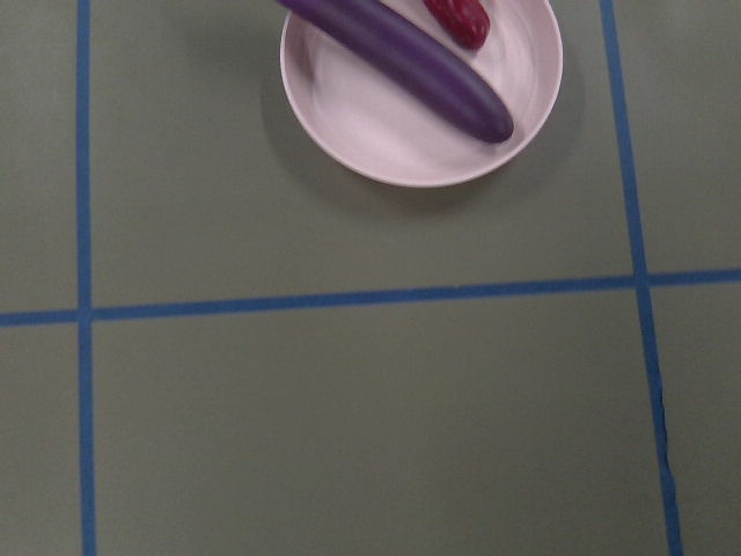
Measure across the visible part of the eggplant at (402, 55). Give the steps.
Physical span ≈ 3.4 cm
Endpoints: (388, 75), (420, 30)
Apparent span = √((420 - 388)² + (75 - 30)²) = 55 px
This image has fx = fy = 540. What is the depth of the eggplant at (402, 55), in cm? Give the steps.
Depth = focal length × physical span / apparent span = 540 × 3.4 / 55 = 33.4 cm
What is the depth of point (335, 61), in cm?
39.6
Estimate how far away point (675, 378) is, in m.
0.38
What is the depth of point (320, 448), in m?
0.37
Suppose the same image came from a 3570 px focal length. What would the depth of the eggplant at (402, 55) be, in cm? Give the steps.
Depth = focal length × physical span / apparent span = 3570 × 3.4 / 55 = 220.7 cm
